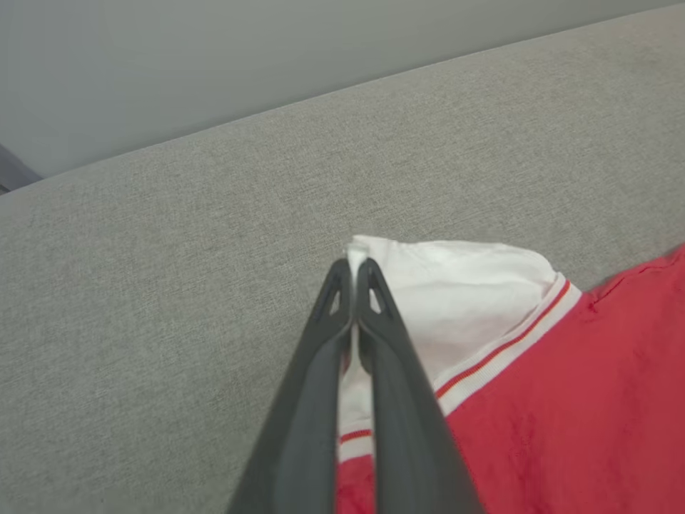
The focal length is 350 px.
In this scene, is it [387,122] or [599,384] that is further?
[387,122]

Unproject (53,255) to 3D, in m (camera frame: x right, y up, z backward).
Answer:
(-0.174, 0.001, -0.205)

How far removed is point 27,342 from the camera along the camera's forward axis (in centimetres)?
18.4

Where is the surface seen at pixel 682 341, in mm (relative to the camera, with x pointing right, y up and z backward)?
(173, -43, -171)

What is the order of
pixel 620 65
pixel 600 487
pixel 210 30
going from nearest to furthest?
pixel 600 487, pixel 620 65, pixel 210 30

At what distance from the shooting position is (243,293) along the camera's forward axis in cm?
19.3

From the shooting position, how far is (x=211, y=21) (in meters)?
0.350

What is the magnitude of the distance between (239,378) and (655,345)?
0.211m

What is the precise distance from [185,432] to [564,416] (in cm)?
17.9

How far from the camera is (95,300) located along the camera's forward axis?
192 millimetres

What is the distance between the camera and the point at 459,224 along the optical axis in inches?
8.30

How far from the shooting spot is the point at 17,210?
0.739 ft

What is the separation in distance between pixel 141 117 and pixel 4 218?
258mm

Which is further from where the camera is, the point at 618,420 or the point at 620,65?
the point at 620,65

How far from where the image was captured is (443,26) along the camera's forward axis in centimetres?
44.1

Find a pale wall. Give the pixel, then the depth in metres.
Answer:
(171, 65), 0.380 metres

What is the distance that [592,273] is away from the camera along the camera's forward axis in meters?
0.200

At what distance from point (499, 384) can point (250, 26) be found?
0.412m
